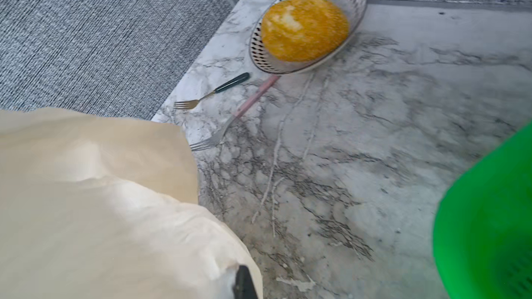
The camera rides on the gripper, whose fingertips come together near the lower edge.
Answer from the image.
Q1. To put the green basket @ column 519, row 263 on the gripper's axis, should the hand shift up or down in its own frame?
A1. down

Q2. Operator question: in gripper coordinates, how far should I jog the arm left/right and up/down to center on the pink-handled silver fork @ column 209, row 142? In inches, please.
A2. 2.3 inches to the left and 5.4 inches down

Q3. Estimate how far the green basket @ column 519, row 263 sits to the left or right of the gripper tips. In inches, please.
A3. 9.3 inches to the right

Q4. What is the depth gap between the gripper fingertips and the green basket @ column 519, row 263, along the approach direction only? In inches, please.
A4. 3.3 inches

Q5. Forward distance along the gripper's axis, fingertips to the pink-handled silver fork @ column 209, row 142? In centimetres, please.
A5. 38.1 centimetres

